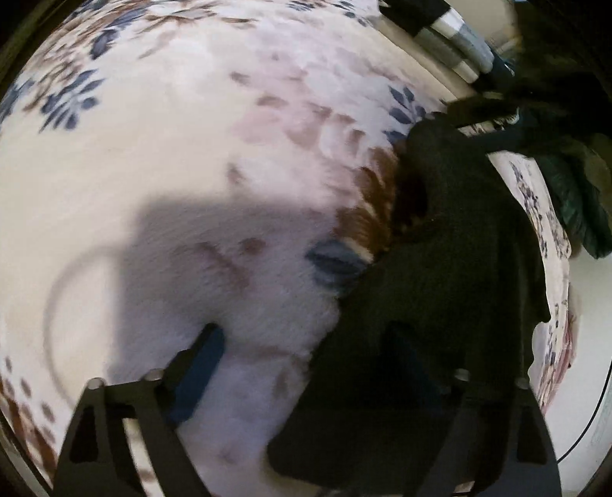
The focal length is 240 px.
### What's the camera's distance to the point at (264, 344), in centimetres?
Maybe 9.5 centimetres.

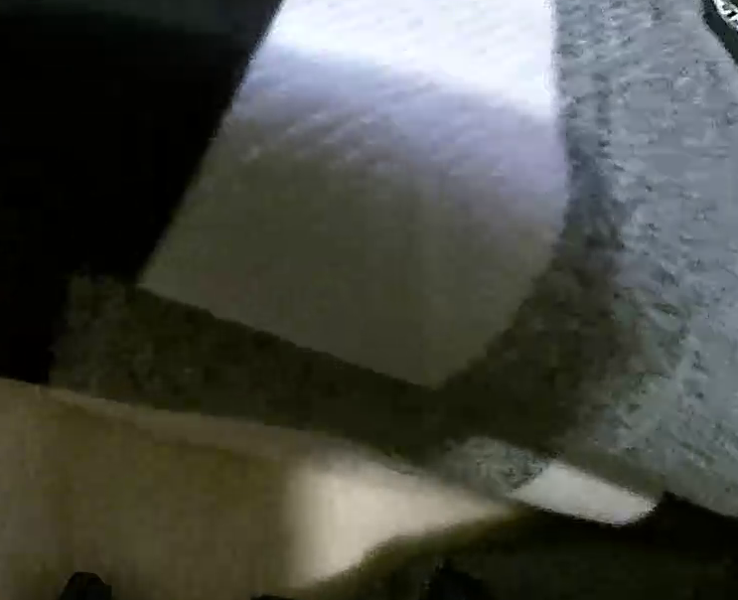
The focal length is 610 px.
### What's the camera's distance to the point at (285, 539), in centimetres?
Maybe 11.9 centimetres.

